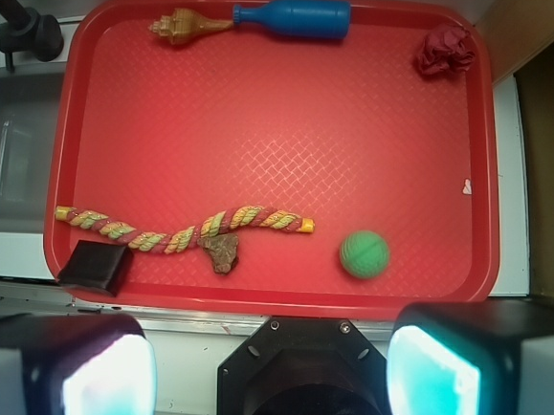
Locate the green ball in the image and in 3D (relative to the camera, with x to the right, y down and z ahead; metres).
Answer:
[365,254], at (0.073, 0.039, 0.262)

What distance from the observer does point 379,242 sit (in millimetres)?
266

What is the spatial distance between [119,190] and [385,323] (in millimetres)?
273

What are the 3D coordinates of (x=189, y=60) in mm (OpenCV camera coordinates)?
(-87, -147, 311)

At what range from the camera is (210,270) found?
0.29 meters

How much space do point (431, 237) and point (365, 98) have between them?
0.14 metres

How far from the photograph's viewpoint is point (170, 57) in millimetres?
311

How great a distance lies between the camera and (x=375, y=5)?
0.30 meters

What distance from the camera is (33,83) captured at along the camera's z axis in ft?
1.01

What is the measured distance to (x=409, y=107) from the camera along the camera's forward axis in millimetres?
306

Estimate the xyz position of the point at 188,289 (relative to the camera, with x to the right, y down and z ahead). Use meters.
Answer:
(-0.081, 0.074, 0.281)

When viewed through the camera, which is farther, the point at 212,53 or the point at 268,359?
the point at 212,53

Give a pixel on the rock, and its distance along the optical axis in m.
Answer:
(221, 254), 0.263 m

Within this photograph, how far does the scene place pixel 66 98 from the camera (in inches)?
11.45

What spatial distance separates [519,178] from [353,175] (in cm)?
16.2

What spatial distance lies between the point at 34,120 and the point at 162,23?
16.5cm

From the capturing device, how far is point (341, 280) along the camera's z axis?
286 millimetres

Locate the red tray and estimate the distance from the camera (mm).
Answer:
(258, 129), 303 mm
